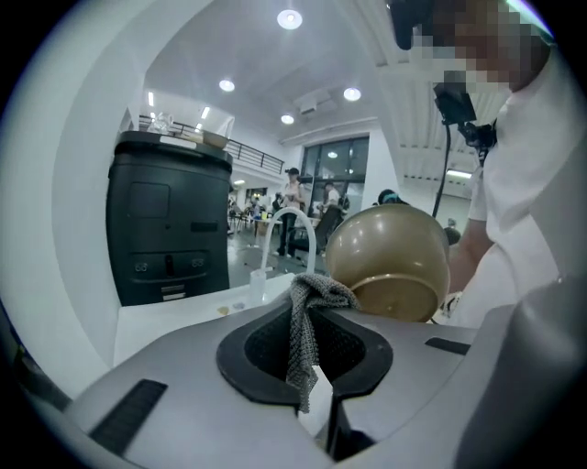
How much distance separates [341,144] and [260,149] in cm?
328.1

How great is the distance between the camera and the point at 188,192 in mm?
447

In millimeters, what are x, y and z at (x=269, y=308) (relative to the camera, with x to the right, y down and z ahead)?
(-19, 52, 87)

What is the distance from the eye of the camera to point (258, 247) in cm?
270.0

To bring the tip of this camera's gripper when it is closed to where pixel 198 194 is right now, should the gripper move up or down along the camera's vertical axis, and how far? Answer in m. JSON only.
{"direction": "up", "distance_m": 0.208}

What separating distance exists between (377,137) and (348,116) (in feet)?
3.85

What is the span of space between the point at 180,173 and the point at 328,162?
558.5 centimetres

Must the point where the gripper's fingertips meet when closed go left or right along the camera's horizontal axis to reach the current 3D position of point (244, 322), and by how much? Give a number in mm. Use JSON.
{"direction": "left", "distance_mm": 38}

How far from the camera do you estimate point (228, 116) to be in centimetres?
377.0

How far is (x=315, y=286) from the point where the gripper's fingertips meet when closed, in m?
0.02

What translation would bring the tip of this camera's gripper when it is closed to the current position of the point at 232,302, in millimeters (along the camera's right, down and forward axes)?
(-233, 193, 321)

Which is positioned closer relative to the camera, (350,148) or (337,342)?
(337,342)

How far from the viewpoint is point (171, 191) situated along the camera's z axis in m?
0.40

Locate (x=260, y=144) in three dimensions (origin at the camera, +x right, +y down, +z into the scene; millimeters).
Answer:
(-1504, -3747, 5161)

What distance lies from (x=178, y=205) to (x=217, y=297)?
14.71 inches

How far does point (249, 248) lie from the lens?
8.496ft

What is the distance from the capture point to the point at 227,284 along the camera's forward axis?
661mm

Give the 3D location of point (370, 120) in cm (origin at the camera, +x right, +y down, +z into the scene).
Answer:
(222.2, -341.9, 321.3)

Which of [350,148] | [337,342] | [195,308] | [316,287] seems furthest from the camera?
[350,148]

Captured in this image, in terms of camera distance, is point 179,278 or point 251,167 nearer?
point 179,278

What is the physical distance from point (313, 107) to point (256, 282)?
16.669 feet

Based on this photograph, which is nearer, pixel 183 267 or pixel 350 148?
pixel 183 267

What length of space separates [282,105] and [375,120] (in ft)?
9.95

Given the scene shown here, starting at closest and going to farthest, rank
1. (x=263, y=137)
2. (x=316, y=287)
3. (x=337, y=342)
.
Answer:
(x=337, y=342)
(x=316, y=287)
(x=263, y=137)

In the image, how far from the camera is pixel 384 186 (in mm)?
3533

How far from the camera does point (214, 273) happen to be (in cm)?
59.1

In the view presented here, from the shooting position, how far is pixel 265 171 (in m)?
5.66
